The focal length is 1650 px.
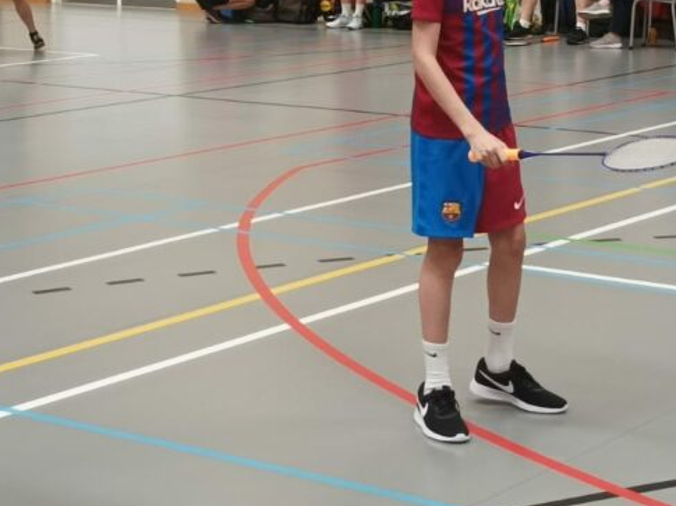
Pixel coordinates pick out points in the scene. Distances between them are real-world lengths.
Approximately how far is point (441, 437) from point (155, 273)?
8.58 ft

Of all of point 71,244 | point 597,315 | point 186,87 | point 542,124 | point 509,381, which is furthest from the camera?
point 186,87

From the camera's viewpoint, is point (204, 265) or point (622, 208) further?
point (622, 208)

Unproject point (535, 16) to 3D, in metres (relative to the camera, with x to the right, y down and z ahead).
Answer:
(2.28, -2.72, 18.93)

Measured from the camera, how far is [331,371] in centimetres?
587

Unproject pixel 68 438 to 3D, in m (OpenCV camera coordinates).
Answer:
(-0.83, 0.57, 5.11)

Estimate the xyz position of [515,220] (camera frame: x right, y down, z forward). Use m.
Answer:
(0.56, -0.10, 5.20)

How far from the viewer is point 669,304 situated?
22.4ft

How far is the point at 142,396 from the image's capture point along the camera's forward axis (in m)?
5.56

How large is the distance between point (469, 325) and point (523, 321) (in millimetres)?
223

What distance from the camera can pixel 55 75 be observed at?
49.9 ft

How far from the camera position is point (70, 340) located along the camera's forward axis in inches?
246

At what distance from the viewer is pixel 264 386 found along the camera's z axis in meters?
5.67

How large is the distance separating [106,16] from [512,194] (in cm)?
1789

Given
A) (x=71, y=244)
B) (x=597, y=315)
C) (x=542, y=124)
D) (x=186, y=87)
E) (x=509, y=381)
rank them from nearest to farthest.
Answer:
1. (x=509, y=381)
2. (x=597, y=315)
3. (x=71, y=244)
4. (x=542, y=124)
5. (x=186, y=87)

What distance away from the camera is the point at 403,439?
5.10 m

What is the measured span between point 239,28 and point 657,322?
14487 millimetres

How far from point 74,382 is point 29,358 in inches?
14.2

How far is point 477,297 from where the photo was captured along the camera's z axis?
700 cm

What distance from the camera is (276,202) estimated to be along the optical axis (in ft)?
29.7

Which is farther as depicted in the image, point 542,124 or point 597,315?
point 542,124

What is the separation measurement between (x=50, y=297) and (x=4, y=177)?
3128 millimetres

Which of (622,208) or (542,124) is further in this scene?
(542,124)
